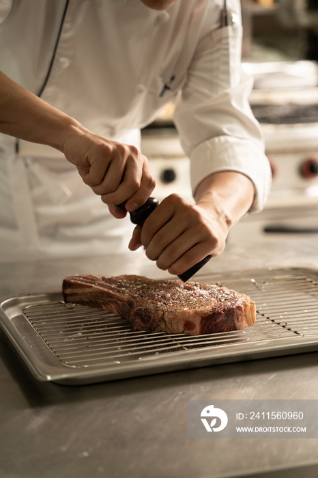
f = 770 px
[request] Is the spot at pixel (194, 1) nearer to the camera than the raw steak at (164, 303), or the other way round?
[reply] the raw steak at (164, 303)
[request] How far does the camera sit from the spot at pixel (139, 184)?
[reply] 1.09 m
[request] How far away does the spot at pixel (91, 220) sit from the point where this was shot?
[reply] 1.61 m
